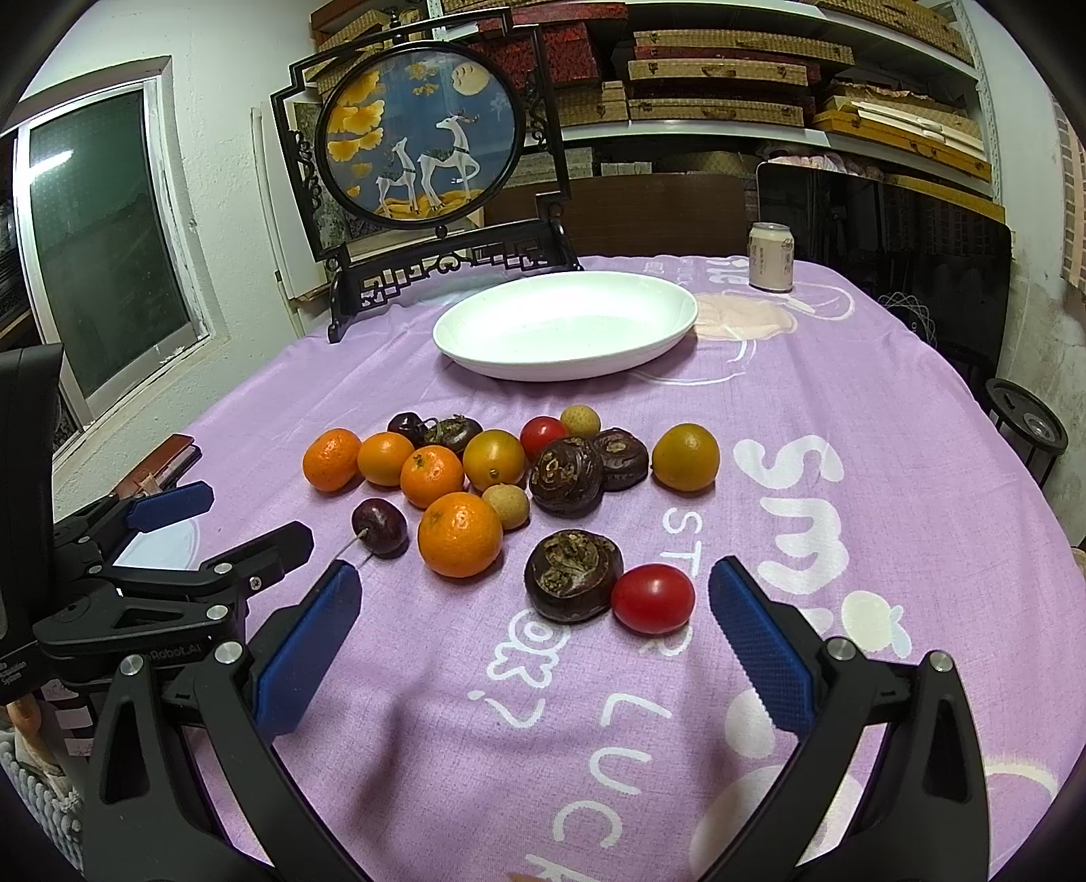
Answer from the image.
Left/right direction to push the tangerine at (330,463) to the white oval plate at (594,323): right.
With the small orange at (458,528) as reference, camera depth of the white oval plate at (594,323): farther.
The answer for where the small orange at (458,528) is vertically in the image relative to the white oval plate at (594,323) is down.
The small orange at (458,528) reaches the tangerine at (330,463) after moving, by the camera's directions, 0.099 m left, 0.024 m up and 0.067 m forward.
